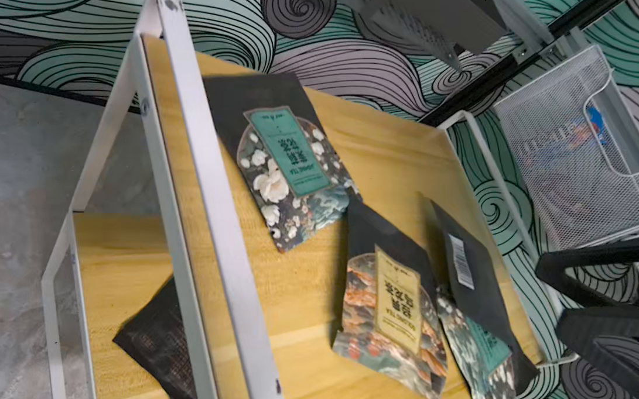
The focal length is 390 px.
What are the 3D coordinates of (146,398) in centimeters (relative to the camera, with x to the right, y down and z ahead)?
(-12.7, 13.7, 26.2)

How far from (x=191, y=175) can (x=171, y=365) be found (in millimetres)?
183

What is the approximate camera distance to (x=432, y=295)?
25.5cm

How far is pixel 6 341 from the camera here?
337 millimetres

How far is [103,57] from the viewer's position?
1.694ft

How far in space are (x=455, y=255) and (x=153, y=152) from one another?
0.715ft

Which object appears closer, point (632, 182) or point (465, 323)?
point (465, 323)

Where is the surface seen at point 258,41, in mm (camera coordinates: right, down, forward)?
(-94, -215, 598)

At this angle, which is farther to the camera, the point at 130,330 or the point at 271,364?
the point at 130,330

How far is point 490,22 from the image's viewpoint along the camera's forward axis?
47.9 centimetres

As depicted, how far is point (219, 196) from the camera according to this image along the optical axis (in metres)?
0.137

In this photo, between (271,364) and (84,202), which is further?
(84,202)

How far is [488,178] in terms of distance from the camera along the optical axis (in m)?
0.858

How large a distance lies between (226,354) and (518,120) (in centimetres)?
73.8

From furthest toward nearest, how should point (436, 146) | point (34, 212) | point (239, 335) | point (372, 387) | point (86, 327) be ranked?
point (34, 212) > point (436, 146) > point (86, 327) > point (372, 387) > point (239, 335)

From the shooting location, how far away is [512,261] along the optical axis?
0.813m

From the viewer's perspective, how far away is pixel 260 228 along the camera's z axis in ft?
0.587

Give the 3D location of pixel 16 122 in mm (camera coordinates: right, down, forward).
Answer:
(-367, -88, 442)

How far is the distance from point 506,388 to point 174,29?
0.915 ft

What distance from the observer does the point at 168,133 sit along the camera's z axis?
16.6 centimetres

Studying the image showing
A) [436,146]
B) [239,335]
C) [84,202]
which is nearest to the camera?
[239,335]

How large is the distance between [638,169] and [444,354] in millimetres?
586

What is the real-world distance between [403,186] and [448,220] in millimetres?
48
